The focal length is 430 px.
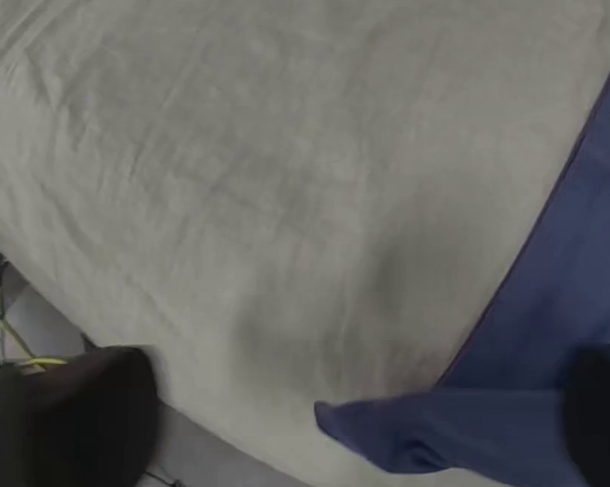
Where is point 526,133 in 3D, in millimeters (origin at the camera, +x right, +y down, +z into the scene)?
(116, -54, 196)

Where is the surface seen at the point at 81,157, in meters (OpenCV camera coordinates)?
(-0.129, -0.043, 0.222)

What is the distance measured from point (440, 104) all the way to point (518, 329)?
0.122m

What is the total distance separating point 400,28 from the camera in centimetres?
23.7

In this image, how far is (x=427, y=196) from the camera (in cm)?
18.7

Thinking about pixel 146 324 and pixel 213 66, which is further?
pixel 213 66

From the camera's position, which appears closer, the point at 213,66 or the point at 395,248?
the point at 395,248

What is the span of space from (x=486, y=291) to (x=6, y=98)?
1.053ft

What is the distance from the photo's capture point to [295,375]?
0.169 m

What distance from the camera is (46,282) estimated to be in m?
0.252

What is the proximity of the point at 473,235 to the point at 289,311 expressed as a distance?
8.5 centimetres

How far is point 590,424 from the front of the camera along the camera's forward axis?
75mm

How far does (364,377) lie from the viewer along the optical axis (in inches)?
6.43

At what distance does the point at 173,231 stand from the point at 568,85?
0.236 metres

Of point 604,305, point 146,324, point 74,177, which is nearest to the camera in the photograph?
point 604,305

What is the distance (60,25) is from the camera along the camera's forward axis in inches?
10.43

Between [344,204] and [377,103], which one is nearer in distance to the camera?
[344,204]

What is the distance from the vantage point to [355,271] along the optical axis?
0.177m

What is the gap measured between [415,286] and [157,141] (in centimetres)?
14.9

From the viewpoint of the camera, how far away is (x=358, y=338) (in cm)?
16.8

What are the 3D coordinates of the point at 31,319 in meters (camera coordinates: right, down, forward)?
(-0.634, 0.206, 0.874)

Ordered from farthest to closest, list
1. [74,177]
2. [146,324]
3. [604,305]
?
[74,177] > [146,324] > [604,305]

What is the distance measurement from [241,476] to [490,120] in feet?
2.722
